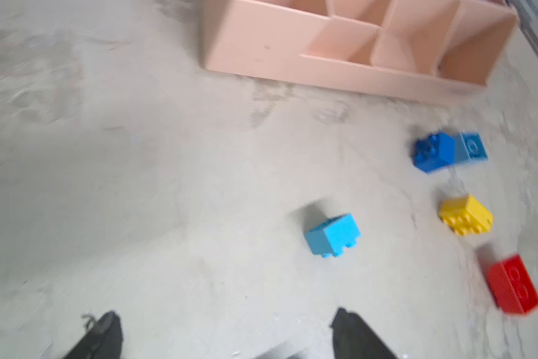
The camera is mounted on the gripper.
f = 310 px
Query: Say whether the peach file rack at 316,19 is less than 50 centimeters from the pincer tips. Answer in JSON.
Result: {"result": true}
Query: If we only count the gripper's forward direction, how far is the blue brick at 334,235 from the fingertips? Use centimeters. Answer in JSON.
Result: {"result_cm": 13.1}
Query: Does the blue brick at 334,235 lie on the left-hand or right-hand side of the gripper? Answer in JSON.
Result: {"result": "right"}
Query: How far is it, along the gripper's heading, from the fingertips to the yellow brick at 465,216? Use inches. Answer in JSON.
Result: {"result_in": 7.3}
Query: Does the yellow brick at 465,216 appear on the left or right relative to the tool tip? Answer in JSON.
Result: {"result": "right"}
